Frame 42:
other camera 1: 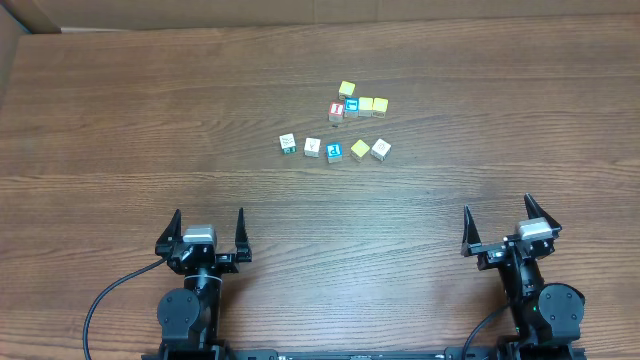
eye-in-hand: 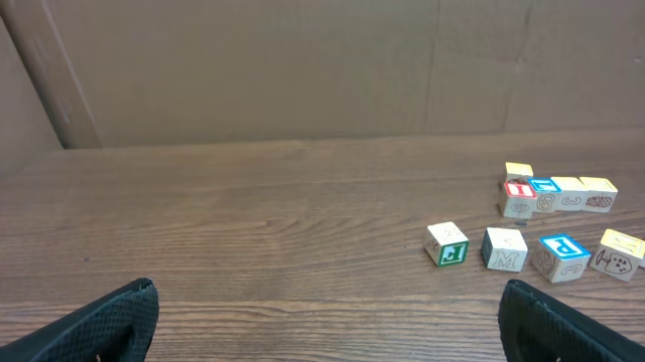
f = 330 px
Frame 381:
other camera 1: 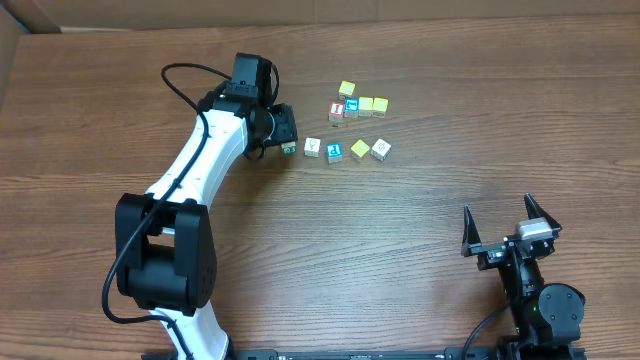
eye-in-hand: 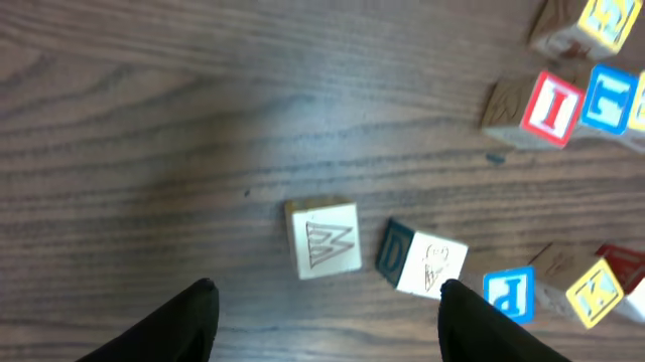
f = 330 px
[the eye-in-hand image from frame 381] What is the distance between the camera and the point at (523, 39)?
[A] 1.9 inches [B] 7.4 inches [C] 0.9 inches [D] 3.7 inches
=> B
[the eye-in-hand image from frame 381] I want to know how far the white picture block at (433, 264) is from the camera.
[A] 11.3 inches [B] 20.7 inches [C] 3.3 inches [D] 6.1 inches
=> D
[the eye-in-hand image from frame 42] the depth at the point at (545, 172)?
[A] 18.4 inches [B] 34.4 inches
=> A
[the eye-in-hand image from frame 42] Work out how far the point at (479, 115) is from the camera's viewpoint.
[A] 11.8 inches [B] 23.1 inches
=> B
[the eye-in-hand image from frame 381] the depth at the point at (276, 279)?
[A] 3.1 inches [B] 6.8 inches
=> B
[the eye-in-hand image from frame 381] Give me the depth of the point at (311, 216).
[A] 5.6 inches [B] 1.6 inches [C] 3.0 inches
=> A
